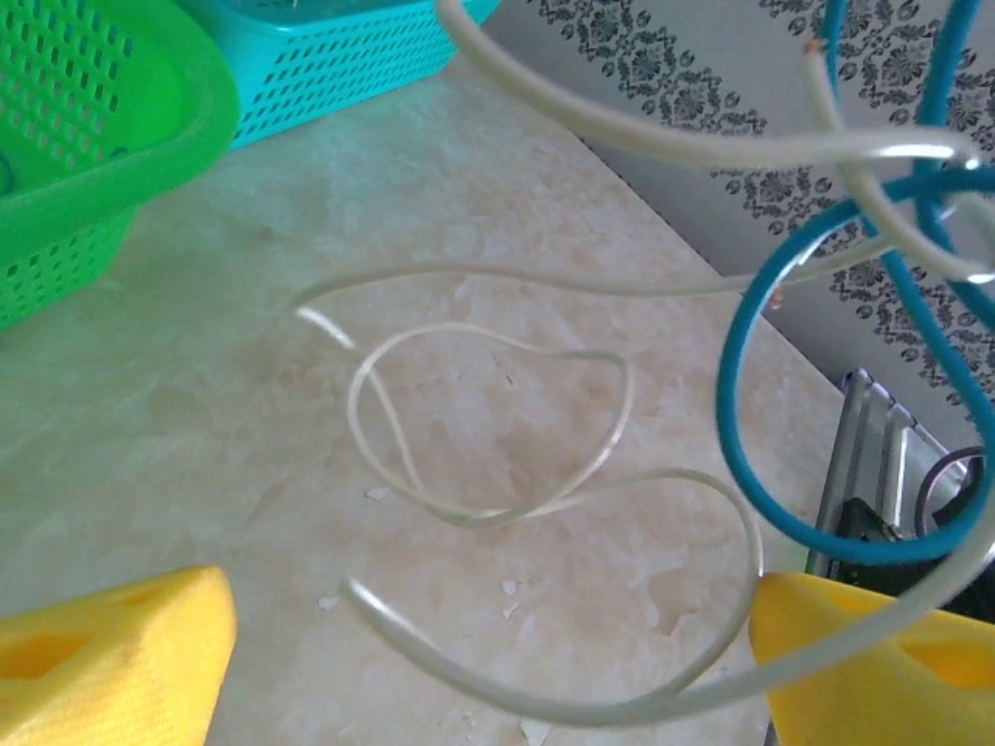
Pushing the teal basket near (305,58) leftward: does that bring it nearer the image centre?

No

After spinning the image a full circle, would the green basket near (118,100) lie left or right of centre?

Left

